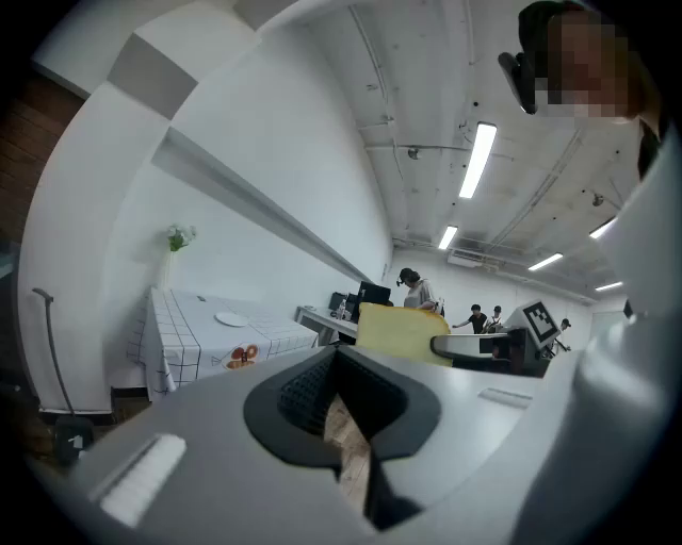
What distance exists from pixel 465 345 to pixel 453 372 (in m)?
0.132

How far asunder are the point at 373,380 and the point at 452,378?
0.131 ft

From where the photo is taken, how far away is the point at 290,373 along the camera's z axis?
73 millimetres

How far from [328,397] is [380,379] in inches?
1.92

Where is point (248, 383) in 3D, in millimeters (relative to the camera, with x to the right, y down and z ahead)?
(-43, 52, 59)

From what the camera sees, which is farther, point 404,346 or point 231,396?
point 404,346

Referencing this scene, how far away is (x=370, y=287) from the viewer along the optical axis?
58.42 inches

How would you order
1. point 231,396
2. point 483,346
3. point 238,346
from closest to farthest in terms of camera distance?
1. point 231,396
2. point 483,346
3. point 238,346

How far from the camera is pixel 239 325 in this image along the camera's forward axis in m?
0.614

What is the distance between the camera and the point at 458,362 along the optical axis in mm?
157

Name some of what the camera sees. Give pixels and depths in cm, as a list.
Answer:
- bread (399, 330): 20.1 cm

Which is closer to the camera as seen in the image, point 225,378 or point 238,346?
point 225,378

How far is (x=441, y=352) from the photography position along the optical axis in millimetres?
164

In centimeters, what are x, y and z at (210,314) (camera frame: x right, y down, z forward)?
(-57.0, 19.0, 57.7)

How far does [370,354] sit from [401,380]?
0.032 meters

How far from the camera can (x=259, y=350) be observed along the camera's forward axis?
0.556 meters

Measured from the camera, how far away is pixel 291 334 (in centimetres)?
76.0

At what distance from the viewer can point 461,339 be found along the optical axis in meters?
0.162
